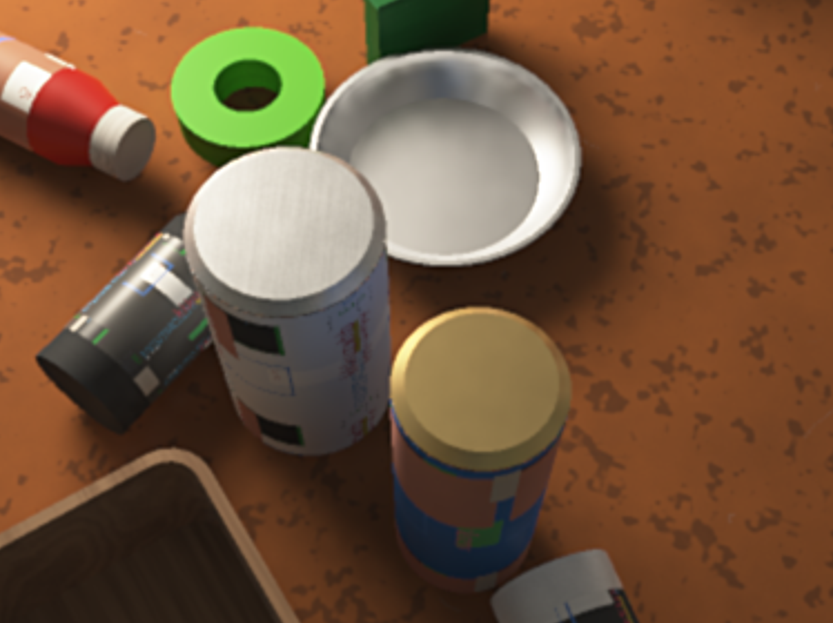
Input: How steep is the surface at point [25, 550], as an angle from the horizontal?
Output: 90°.
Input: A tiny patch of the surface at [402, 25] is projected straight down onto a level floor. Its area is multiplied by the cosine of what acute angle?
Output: 90°.
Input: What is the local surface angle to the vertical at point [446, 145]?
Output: 90°.
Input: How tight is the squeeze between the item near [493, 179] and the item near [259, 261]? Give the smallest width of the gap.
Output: 1 in.
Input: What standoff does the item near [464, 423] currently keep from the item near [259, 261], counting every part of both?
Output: 1 in.
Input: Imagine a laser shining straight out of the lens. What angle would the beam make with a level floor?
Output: 60°.
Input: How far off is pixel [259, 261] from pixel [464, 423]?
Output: 4 in.
